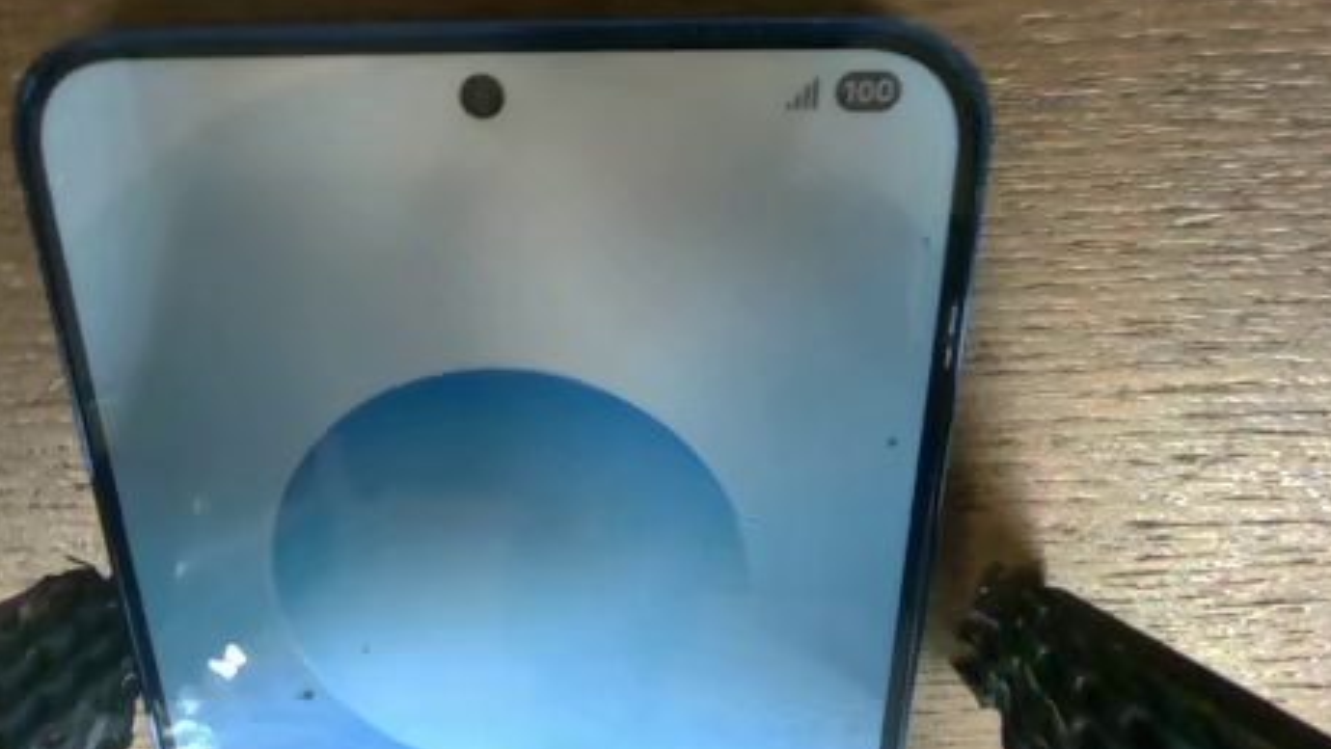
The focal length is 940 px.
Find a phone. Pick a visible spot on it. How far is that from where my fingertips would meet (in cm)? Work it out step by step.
Where the fingertips would meet: pixel (573, 629), depth ≈ 9.5 cm
Phone: pixel (507, 281), depth ≈ 8.0 cm
Forward = object depth − fingertip depth = 8.0 − 9.5 = -1.5 cm
Right of the fingertips ≈ -0.5 cm
Down from the fingertips ≈ -3.5 cm
Straight-line distance = √(forward² + right² + down²) = √((-1.5)² + (-0.5)² + (-3.5)²) = 3.8 cm
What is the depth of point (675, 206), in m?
0.08
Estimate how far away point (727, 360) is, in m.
0.08
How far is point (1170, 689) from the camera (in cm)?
7.2
